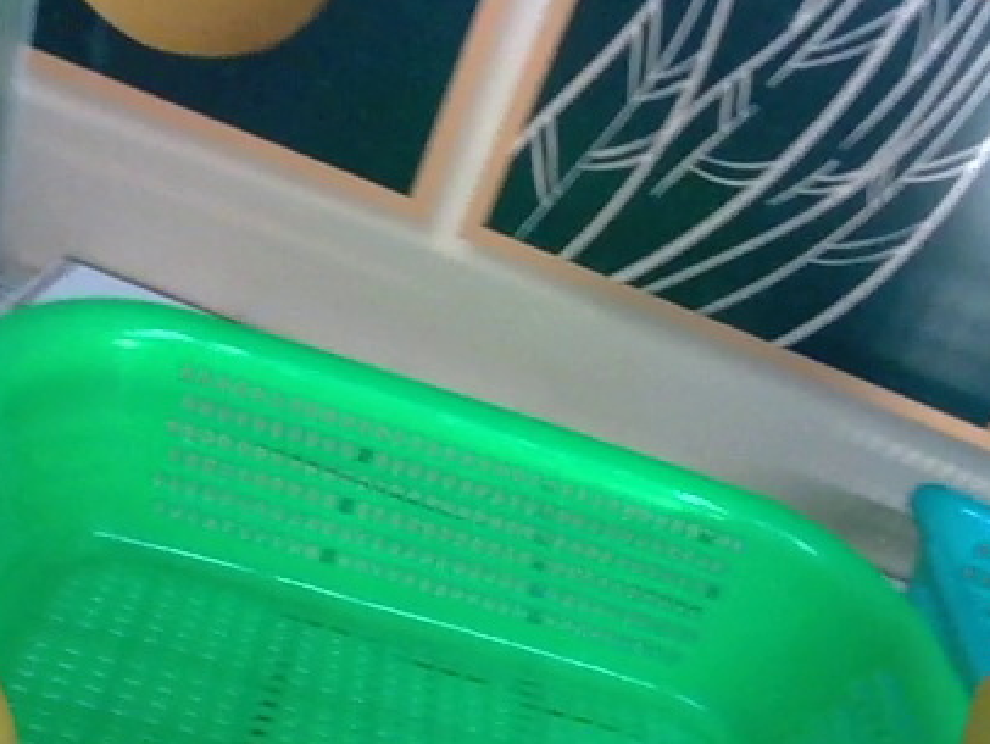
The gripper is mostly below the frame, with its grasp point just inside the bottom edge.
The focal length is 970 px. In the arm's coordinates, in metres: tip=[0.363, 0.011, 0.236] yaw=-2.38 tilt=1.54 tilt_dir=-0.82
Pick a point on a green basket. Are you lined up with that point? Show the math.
Green basket: pixel (374, 657)
Going straight down, the gripper lands: below the image
Error right in the image ≈ 0.036 m
Error up in the image ≈ 0.220 m
Image right, in the arm's axes = (cos(yaw), sin(yaw)) = (cos(-2.38), sin(-2.38)) = (-0.724, -0.690)
Image up, in the arm's axes = (-sin(yaw), cos(yaw)) = (0.690, -0.724)
Move = error right × image right + error up × image up = 0.036 × (-0.724, -0.690) + 0.220 × (0.690, -0.724) = (0.126, -0.184) m
Goal = tip + move = (0.363, 0.011) + (0.126, -0.184) = (0.489, -0.173) m
Length of the move = √(0.126² + (-0.184)²) = 0.223 m
Lined up (within 0.02 m)? 0.223 ≥ 0.02, so no
